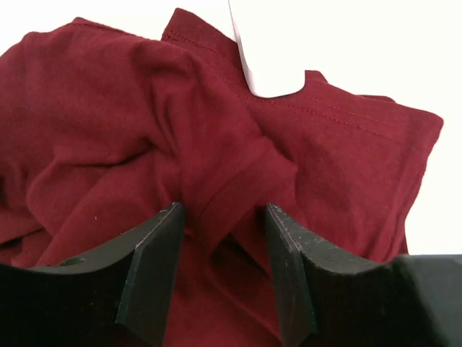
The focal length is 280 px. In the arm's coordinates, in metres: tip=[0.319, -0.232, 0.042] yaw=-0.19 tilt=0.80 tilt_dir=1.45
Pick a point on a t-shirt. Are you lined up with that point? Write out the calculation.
T-shirt: pixel (123, 124)
Spot straight below the gripper: (221, 208)
Error right in the image ≈ -0.046 m
Error up in the image ≈ 0.044 m
Image right, in the arm's axes = (cos(yaw), sin(yaw)) = (cos(-0.19), sin(-0.19)) = (0.982, -0.189)
Image up, in the arm's axes = (-sin(yaw), cos(yaw)) = (0.189, 0.982)
Move = error right · image right + error up · image up = -0.046 · (0.982, -0.189) + 0.044 · (0.189, 0.982) = (-0.037, 0.052) m
New position = tip + move = (0.319, -0.232) + (-0.037, 0.052) = (0.282, -0.180) m
Distance to move = √((-0.037)² + 0.052²) = 0.064 m
Lined up (within 0.02 m)? 0.064 ≥ 0.02, so no
